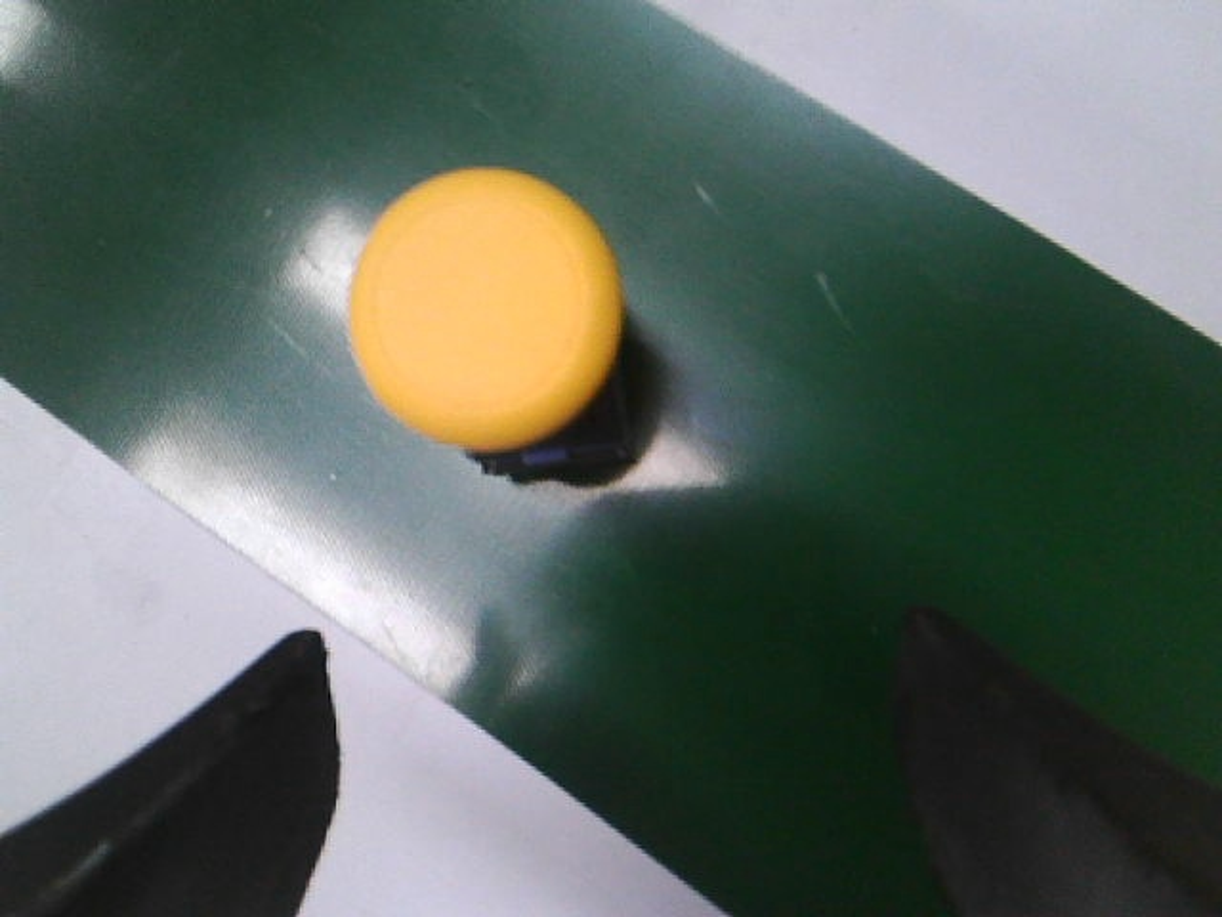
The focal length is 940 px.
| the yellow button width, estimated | 37 millimeters |
